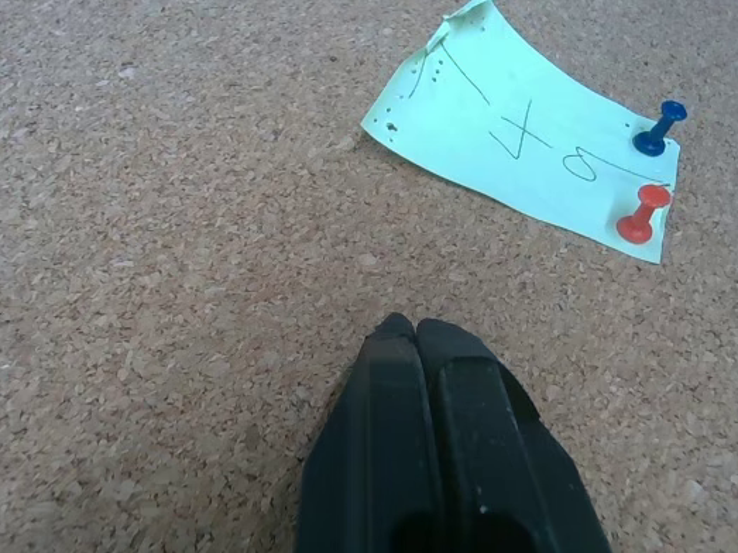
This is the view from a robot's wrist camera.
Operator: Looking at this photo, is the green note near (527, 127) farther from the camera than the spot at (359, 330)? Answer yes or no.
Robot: yes
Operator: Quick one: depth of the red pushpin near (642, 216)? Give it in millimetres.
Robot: It's 126 millimetres away.
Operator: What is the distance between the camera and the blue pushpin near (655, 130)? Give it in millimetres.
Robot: That's 144 millimetres.
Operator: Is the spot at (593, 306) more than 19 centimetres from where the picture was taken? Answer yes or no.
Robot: no
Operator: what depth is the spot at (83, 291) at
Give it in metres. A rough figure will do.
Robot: Estimated at 0.11 metres.
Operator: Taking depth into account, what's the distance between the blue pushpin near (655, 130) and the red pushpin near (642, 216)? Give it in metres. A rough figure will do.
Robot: 0.03 metres or so.
